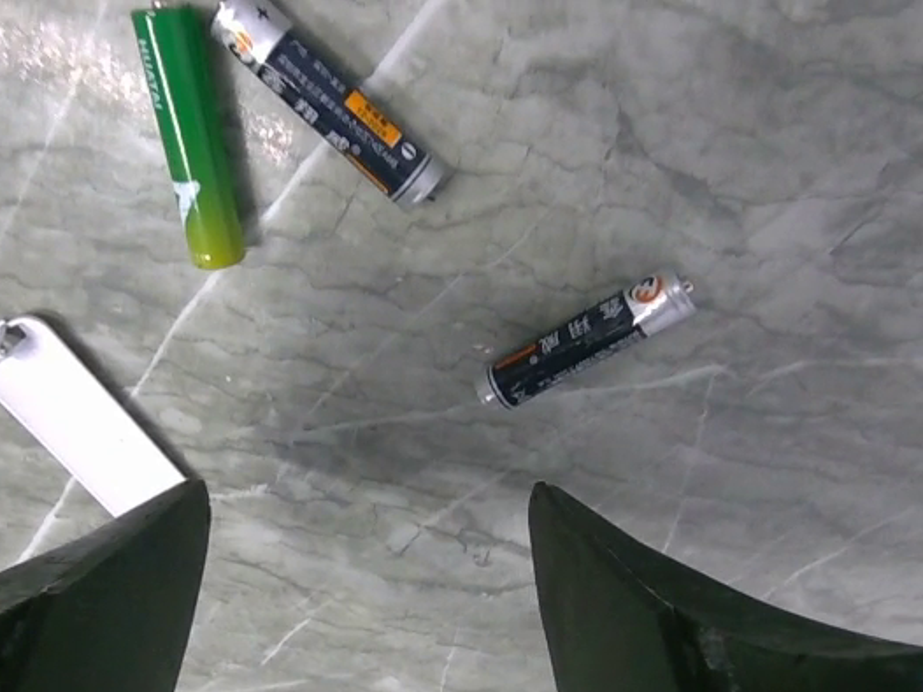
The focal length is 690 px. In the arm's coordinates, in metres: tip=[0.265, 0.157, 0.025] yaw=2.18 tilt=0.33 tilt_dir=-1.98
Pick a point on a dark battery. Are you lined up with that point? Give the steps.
Dark battery: at (644, 309)
Going straight down, the gripper lands at: (378, 458)
Error right in the picture ≈ 0.050 m
Error up in the picture ≈ 0.046 m
Picture right, in the arm's axes = (cos(yaw), sin(yaw)) = (cos(2.18), sin(2.18)) = (-0.572, 0.820)
Picture up, in the arm's axes = (-sin(yaw), cos(yaw)) = (-0.820, -0.572)
Move = error right · picture right + error up · picture up = 0.050 · (-0.572, 0.820) + 0.046 · (-0.820, -0.572) = (-0.066, 0.015) m
Target = tip + move = (0.265, 0.157) + (-0.066, 0.015) = (0.199, 0.172) m
Distance to move = √((-0.066)² + 0.015²) = 0.068 m
Lined up (within 0.02 m)? 0.068 ≥ 0.02, so no
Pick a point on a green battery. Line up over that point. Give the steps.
Green battery: at (169, 28)
Going straight down, the gripper lands at: (378, 458)
Error right in the picture ≈ -0.029 m
Error up in the picture ≈ 0.089 m
Picture right, in the arm's axes = (cos(yaw), sin(yaw)) = (cos(2.18), sin(2.18)) = (-0.572, 0.820)
Picture up, in the arm's axes = (-sin(yaw), cos(yaw)) = (-0.820, -0.572)
Move = error right · picture right + error up · picture up = -0.029 · (-0.572, 0.820) + 0.089 · (-0.820, -0.572) = (-0.056, -0.075) m
Target = tip + move = (0.265, 0.157) + (-0.056, -0.075) = (0.209, 0.082) m
Distance to move = √((-0.056)² + (-0.075)²) = 0.094 m
Lined up before moving (within 0.02 m)? 0.094 ≥ 0.02, so no
